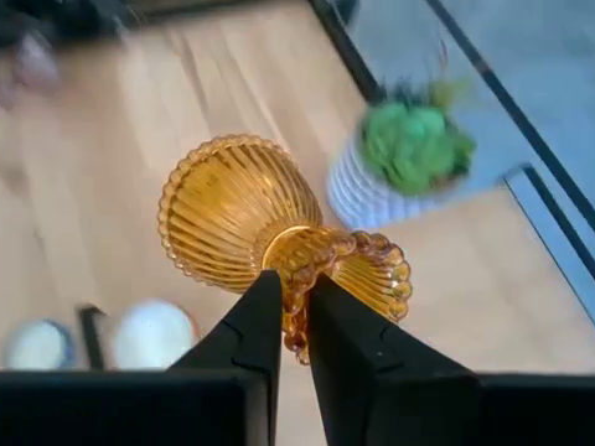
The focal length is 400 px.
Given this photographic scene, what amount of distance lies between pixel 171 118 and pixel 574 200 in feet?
5.92

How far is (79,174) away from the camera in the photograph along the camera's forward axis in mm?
477

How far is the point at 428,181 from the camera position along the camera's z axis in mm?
407

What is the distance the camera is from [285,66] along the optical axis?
60.5 cm

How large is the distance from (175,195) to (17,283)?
379 millimetres

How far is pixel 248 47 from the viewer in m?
0.60

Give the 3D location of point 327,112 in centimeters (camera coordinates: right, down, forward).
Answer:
(4.3, -16.1, 59.0)

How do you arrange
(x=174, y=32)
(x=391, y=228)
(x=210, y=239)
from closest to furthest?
(x=210, y=239) < (x=391, y=228) < (x=174, y=32)

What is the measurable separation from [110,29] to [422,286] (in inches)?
21.10

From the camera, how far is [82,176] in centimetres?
47.7

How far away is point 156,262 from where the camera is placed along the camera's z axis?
1.514 feet

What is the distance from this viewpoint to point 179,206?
154 mm

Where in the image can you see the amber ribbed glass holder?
(273, 236)

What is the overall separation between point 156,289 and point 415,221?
289 millimetres

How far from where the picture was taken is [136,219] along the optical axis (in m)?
0.47

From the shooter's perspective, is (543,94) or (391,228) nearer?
(391,228)

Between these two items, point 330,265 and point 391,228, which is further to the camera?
point 391,228

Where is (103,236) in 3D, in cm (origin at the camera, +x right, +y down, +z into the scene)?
(-23.0, 1.6, 45.8)
